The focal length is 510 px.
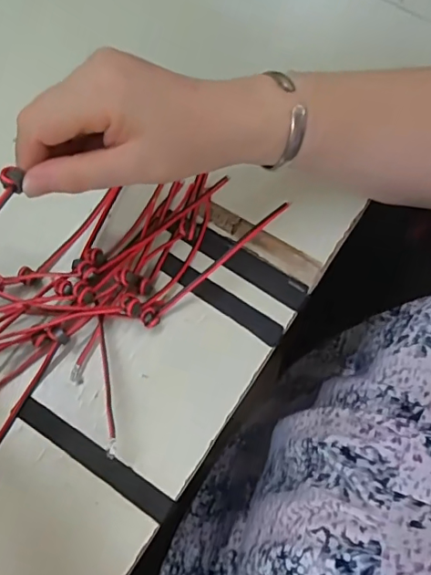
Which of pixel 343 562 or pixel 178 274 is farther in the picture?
pixel 178 274

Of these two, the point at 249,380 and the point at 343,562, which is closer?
the point at 343,562

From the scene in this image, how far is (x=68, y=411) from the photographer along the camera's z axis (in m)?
0.322

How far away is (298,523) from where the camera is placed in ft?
0.896

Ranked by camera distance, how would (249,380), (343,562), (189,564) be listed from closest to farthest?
(343,562) < (249,380) < (189,564)

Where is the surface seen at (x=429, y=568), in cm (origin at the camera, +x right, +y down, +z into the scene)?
(8.4, 11.1, 21.3)

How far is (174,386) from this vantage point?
33.5cm

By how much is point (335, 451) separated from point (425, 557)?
2.76 inches

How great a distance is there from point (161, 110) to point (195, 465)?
8.26 inches

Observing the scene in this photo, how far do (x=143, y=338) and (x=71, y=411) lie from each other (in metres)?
0.065

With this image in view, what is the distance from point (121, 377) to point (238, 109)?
7.12 inches

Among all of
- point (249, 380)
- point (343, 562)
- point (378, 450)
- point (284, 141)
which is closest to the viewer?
point (343, 562)

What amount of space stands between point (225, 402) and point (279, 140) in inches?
6.52

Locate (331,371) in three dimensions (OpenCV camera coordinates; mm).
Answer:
(114, 83, 527)

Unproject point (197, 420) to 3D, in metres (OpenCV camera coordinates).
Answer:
(-0.013, 0.085, 0.330)

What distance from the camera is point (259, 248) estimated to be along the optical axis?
0.364 meters

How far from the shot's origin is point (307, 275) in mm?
361

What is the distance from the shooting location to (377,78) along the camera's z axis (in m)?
0.331

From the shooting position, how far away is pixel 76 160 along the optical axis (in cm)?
25.6

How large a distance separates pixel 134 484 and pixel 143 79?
23.2cm

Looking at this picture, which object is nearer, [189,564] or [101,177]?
[101,177]

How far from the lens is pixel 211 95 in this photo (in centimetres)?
26.8

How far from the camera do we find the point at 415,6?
1.501 ft
